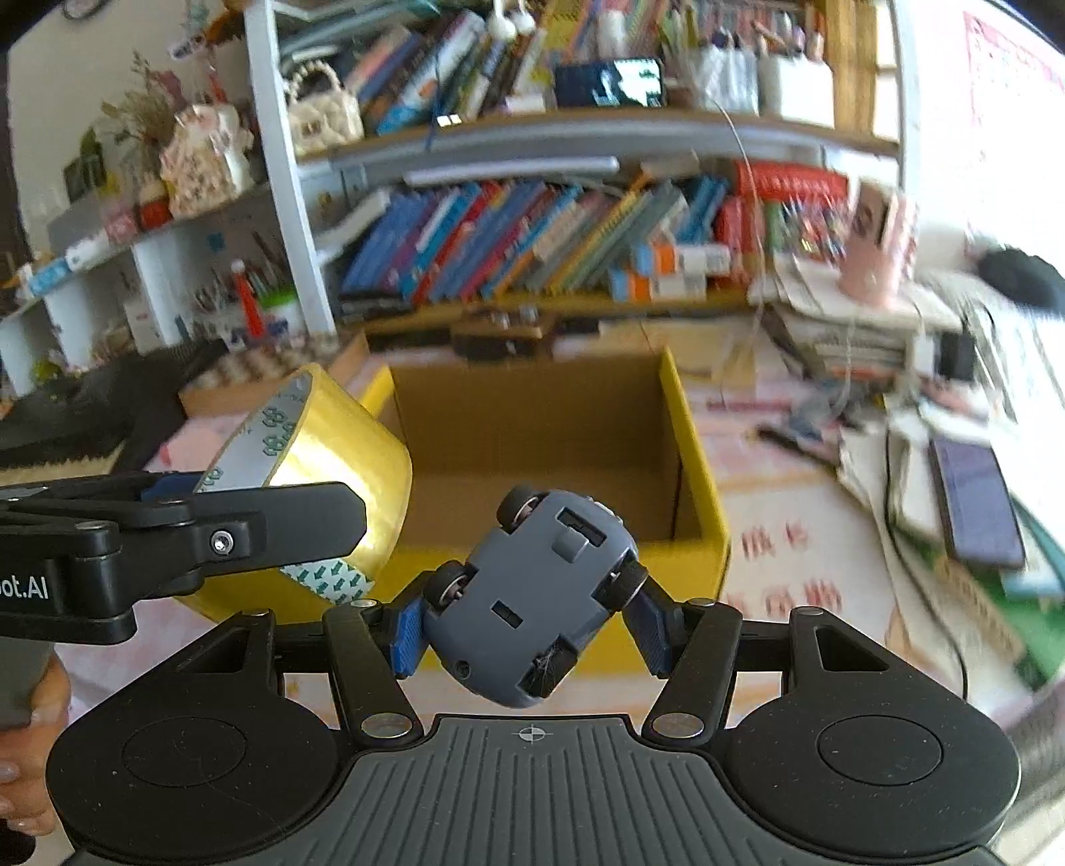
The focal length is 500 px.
The grey-blue toy car or the phone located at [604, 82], which one is longer in real life? Answer in JSON. Answer: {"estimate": "phone"}
To head to the grey-blue toy car, should the phone move down or up in the image? Answer in JSON. Answer: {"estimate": "down"}
vertically in the picture, does the grey-blue toy car go down or up to reach the yellow box located at [604, 428]? Answer in JSON. Answer: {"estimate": "up"}
Which way does the phone need to move relative to the camera to reach the grey-blue toy car, farther or closer? Answer in JSON. Answer: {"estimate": "closer"}
